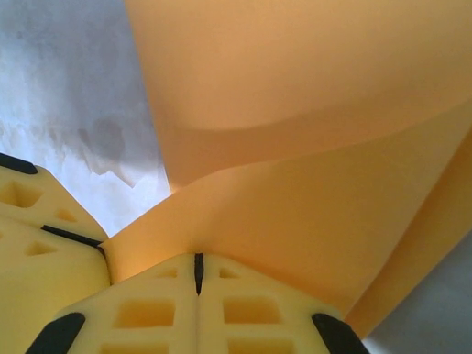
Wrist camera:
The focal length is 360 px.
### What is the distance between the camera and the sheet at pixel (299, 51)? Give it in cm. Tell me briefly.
The camera sees the sheet at pixel (299, 51) at a depth of 8.2 centimetres.

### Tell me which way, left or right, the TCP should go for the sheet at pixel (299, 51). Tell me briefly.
To grasp the sheet at pixel (299, 51), the jaws have to slide right.

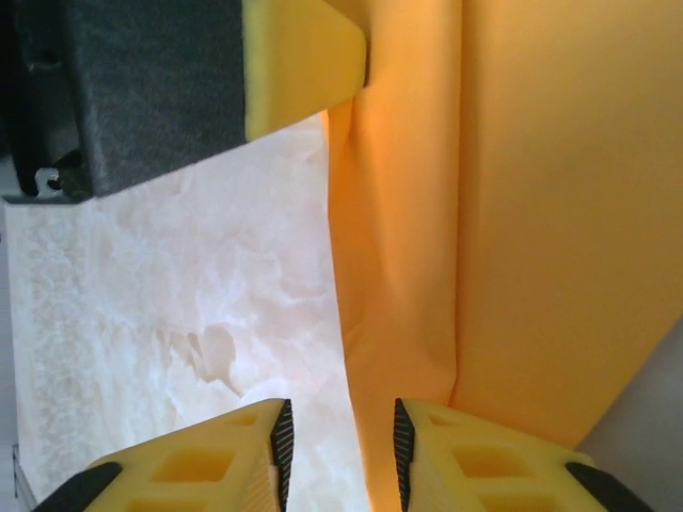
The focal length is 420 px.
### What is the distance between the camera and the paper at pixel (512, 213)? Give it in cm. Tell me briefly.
The camera sees the paper at pixel (512, 213) at a depth of 8.8 centimetres.

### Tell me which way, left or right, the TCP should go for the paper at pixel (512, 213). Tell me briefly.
To grasp the paper at pixel (512, 213), the jaws have to slide right.

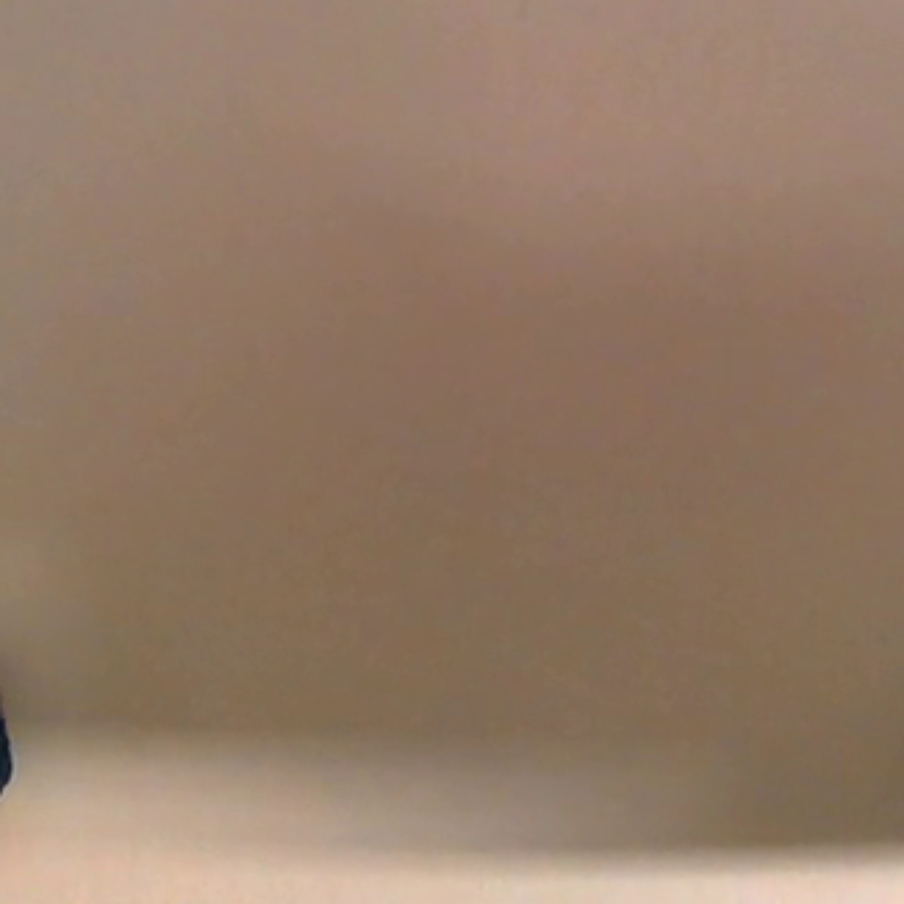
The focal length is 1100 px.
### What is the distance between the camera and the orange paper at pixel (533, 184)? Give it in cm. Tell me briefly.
The camera sees the orange paper at pixel (533, 184) at a depth of 8.3 centimetres.

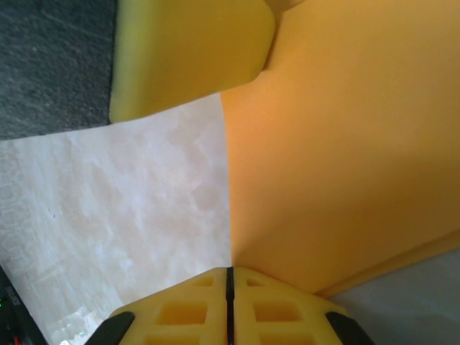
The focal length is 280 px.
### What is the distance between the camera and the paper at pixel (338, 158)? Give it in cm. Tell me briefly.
The camera sees the paper at pixel (338, 158) at a depth of 6.4 centimetres.

